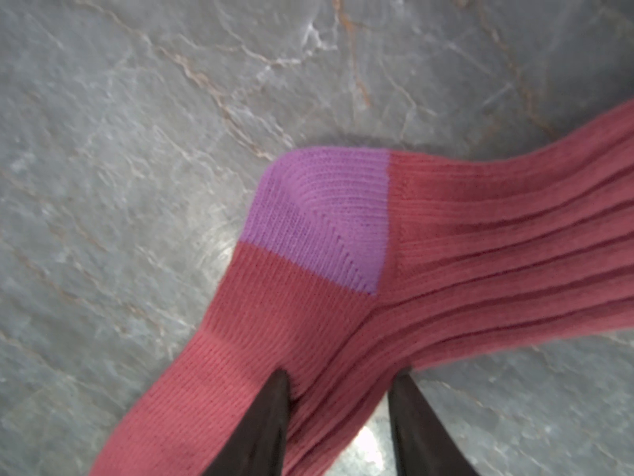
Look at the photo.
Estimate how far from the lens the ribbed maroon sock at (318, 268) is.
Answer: It's roughly 85 mm from the lens.
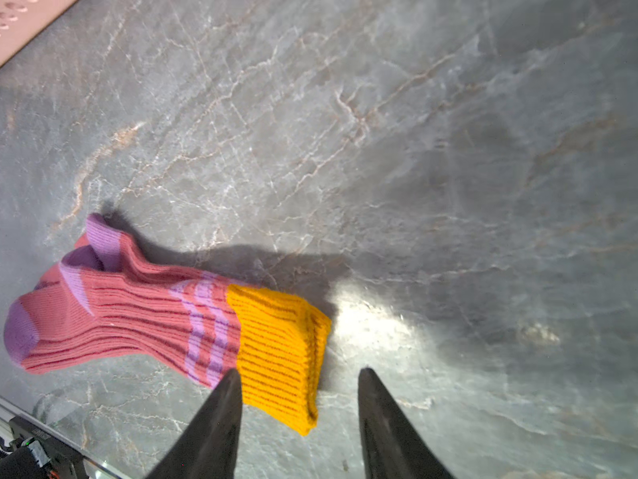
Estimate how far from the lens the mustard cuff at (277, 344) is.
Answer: It's roughly 126 mm from the lens.
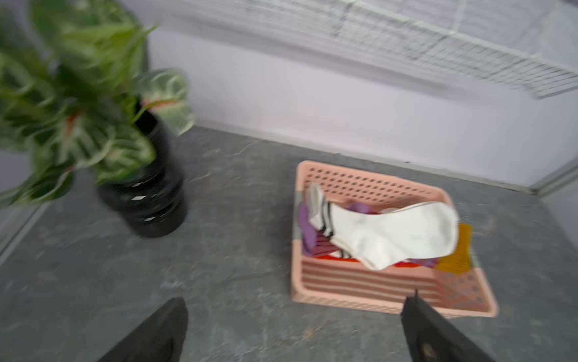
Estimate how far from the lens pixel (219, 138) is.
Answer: It's roughly 506 mm from the lens.
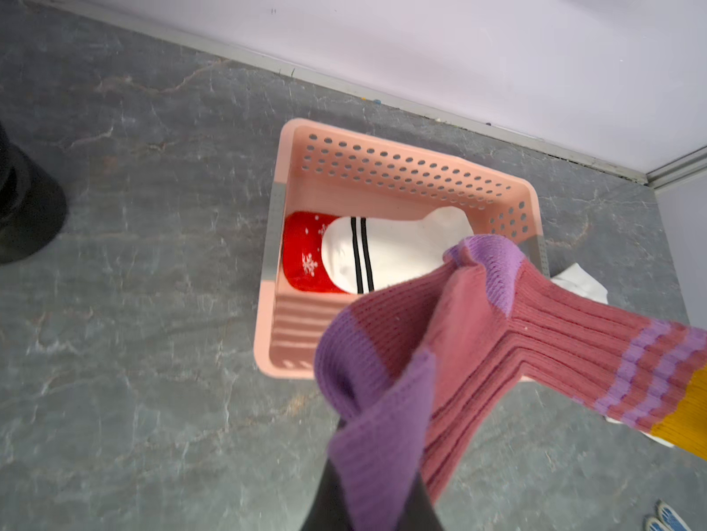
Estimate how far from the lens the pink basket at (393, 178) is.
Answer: It's roughly 351 mm from the lens.
